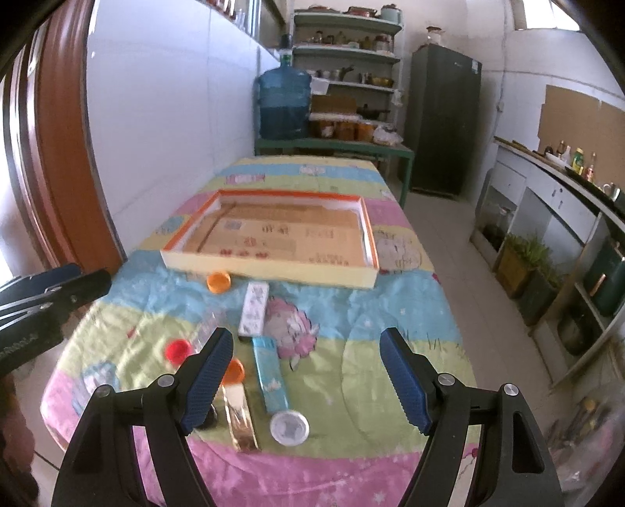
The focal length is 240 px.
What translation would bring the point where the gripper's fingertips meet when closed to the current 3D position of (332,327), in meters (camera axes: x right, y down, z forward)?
(0.025, 0.029, 0.123)

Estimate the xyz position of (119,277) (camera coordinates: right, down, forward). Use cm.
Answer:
(-29.9, 1.6, 29.6)

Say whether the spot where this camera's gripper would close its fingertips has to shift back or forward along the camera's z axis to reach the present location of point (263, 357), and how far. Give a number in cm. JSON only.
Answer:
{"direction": "forward", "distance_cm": 8.0}

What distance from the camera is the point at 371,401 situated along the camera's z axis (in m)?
0.187

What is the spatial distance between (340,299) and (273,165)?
0.582 meters

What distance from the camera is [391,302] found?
0.929 feet

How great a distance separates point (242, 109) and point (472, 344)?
136.0 cm

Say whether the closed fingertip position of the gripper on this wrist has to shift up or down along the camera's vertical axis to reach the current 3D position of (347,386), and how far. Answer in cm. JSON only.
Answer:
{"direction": "down", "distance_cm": 7.3}

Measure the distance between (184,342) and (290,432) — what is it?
5.35 inches

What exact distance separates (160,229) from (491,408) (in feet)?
1.681

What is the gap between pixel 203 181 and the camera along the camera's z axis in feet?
1.969

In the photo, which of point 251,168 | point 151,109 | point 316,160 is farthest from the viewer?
point 316,160

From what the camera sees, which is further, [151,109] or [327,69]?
[327,69]

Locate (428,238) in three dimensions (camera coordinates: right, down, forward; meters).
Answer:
(0.783, -0.188, 1.420)

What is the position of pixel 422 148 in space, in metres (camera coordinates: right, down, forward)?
(1.008, -1.047, 1.766)

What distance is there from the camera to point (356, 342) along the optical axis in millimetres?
238

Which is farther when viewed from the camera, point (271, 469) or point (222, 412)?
point (222, 412)

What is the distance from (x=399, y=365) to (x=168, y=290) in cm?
29.6

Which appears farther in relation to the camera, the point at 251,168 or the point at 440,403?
the point at 251,168

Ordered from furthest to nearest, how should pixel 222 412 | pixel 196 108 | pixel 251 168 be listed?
1. pixel 251 168
2. pixel 196 108
3. pixel 222 412

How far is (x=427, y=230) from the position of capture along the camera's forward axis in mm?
1494

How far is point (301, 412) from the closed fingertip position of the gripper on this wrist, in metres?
0.101

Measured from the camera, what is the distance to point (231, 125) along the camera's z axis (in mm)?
731

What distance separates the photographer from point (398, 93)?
1607 mm

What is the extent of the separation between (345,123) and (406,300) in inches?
43.07

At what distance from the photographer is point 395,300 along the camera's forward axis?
28.5cm

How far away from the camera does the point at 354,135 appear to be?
43.24 inches
